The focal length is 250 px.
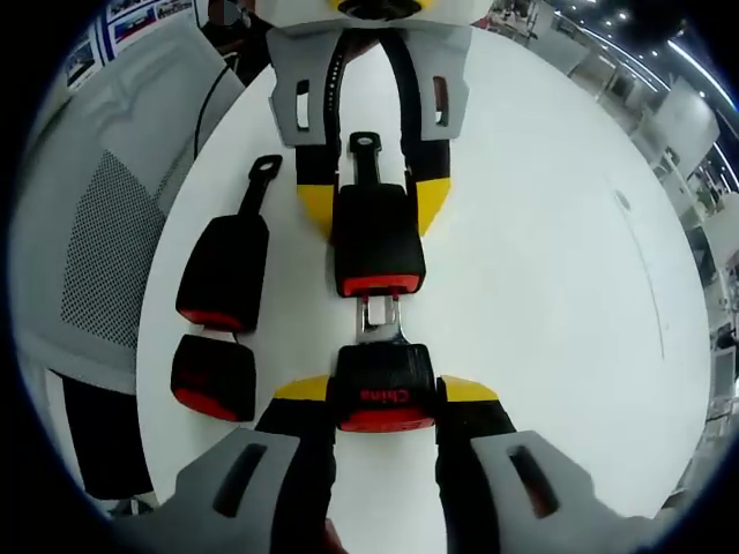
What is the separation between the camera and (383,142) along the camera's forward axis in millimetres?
216

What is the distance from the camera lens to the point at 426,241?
0.179 metres

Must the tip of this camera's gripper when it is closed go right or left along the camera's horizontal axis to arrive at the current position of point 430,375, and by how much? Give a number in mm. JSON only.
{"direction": "right", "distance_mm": 24}

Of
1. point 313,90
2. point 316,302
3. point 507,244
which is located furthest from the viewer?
point 507,244

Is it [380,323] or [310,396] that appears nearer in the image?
[310,396]

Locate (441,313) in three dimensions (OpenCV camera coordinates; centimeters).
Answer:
(4.3, 2.4, 15.7)

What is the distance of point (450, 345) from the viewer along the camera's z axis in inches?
5.86

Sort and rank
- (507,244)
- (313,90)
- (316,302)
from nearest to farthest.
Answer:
(313,90), (316,302), (507,244)

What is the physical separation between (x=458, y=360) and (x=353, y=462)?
0.092 meters

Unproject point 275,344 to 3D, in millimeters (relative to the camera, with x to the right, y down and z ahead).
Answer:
(-63, 42, 140)

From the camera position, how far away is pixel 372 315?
14.7cm

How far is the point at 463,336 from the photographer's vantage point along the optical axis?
0.498 ft

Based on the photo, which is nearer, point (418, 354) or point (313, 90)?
point (313, 90)

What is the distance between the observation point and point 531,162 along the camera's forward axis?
0.807ft

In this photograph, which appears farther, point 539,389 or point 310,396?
point 539,389

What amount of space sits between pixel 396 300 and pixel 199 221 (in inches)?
7.22

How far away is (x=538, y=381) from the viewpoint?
14.1cm

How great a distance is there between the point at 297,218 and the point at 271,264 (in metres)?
0.042

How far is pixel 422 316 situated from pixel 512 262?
94mm

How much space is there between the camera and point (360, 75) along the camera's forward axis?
29.4 cm

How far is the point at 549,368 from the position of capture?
0.475ft

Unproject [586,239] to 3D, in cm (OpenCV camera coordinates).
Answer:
(24.6, -4.5, 20.6)

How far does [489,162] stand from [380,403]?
259 millimetres

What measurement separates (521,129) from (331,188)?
338mm

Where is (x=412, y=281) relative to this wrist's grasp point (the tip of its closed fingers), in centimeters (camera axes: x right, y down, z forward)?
(1.7, -6.0, 1.2)

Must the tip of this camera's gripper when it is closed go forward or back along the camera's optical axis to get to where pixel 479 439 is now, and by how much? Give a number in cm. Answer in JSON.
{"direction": "back", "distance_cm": 6.7}

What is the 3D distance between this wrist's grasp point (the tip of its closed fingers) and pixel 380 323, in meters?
0.040
